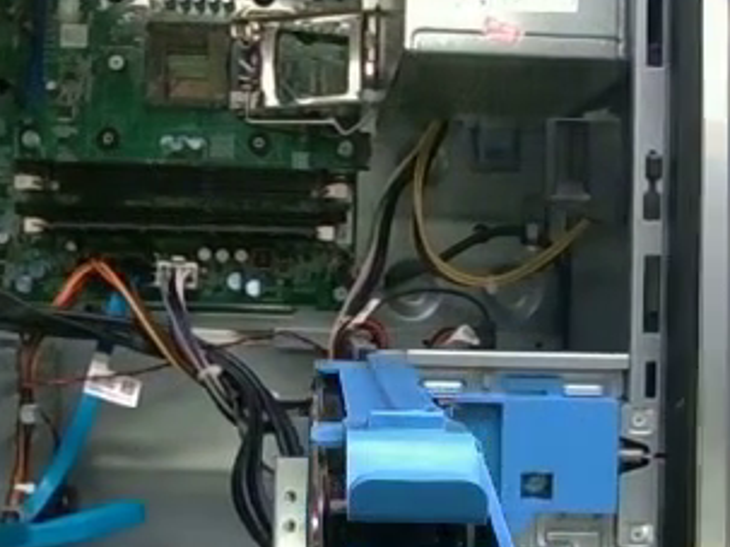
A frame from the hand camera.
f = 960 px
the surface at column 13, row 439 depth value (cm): 40.6
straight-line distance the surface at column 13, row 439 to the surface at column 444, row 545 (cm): 33.0
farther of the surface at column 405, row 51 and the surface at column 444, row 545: surface at column 405, row 51
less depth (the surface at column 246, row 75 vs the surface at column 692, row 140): surface at column 692, row 140
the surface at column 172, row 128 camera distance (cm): 47.2
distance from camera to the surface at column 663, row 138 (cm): 33.2
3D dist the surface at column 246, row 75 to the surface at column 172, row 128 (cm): 4.6
